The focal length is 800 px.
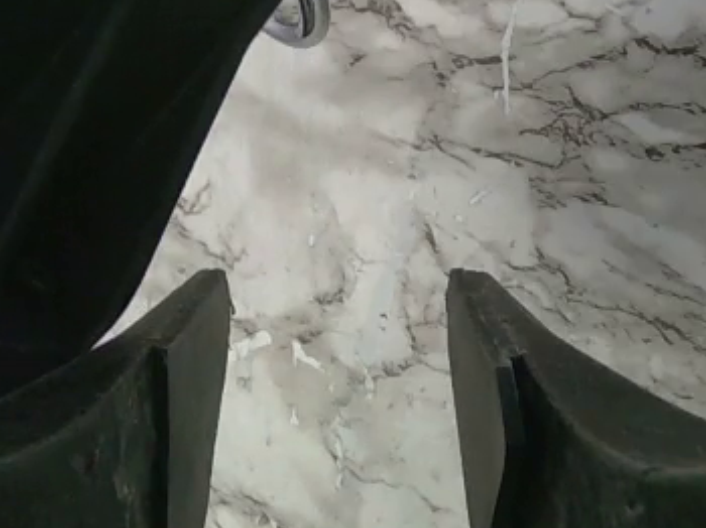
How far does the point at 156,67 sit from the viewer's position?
0.105 m

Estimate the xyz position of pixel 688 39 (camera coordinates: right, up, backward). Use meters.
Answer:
(0.083, 0.055, -0.189)

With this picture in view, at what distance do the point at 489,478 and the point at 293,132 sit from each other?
0.197 meters

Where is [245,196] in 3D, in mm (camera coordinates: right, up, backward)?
(-41, 26, -307)

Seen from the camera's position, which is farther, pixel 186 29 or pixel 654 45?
pixel 654 45

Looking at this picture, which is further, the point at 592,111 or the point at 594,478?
the point at 592,111

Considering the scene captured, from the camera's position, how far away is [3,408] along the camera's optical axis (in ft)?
0.286

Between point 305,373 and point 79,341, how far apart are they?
0.635ft

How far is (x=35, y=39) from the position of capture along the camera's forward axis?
3.43 inches

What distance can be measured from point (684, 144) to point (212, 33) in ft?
0.437

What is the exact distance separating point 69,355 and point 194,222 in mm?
225

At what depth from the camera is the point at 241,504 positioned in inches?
13.38

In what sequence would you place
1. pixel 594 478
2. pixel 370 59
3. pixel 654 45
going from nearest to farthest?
pixel 594 478 → pixel 654 45 → pixel 370 59

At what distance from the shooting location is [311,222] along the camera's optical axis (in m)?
0.285

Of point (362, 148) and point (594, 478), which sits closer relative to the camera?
point (594, 478)

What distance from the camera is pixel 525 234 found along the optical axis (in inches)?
9.00

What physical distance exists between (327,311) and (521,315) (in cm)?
17.5

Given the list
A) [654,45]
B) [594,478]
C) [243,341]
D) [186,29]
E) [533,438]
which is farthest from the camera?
[243,341]

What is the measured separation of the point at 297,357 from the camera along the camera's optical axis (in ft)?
0.989

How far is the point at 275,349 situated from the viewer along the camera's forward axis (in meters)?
0.310

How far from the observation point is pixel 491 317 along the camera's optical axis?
11.4 cm

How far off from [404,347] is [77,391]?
0.598 feet

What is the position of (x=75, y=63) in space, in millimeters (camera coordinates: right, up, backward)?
(-33, 24, -92)
